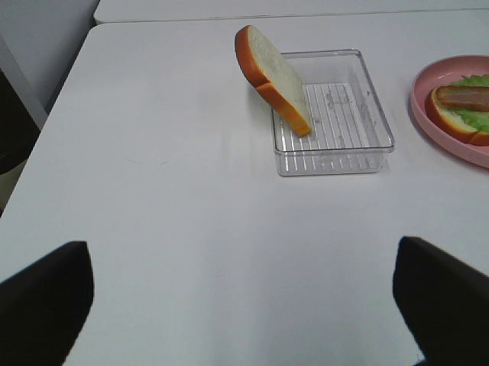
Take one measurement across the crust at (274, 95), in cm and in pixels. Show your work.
True size ~ 14.7 cm
Edges: (236, 33), (299, 135)
Apparent size = sqrt((299 - 236)**2 + (135 - 33)**2) = 120 px
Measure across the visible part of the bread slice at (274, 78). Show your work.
True size ~ 14.1 cm
Edges: (236, 34), (309, 120)
Apparent size = sqrt((309 - 236)**2 + (120 - 34)**2) = 113 px
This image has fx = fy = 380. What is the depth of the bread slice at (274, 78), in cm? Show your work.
Distance = focal length * true size / apparent size = 380 * 14.1 / 113 = 47.4 cm
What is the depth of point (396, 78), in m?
0.570
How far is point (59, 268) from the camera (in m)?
0.100
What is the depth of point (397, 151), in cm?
47.5
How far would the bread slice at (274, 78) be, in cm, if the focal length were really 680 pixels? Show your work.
Distance = focal length * true size / apparent size = 680 * 14.1 / 113 = 84.8 cm
